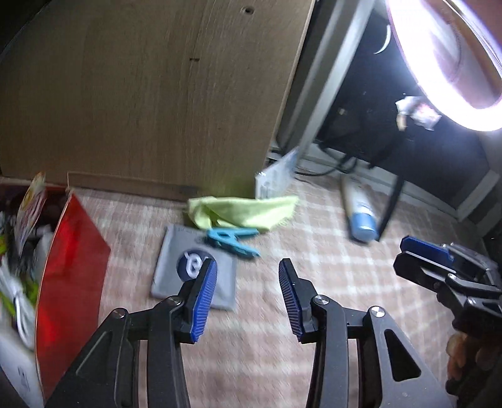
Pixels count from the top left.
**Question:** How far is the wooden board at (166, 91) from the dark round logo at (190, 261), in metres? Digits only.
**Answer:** 0.165

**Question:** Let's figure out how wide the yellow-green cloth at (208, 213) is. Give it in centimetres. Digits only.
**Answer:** 3.3

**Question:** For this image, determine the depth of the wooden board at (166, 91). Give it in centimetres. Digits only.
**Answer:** 13.7

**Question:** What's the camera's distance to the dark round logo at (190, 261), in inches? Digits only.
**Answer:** 7.2

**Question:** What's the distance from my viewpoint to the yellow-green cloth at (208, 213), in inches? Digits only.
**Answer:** 8.6

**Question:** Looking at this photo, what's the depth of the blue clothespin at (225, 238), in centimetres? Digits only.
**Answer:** 20.2

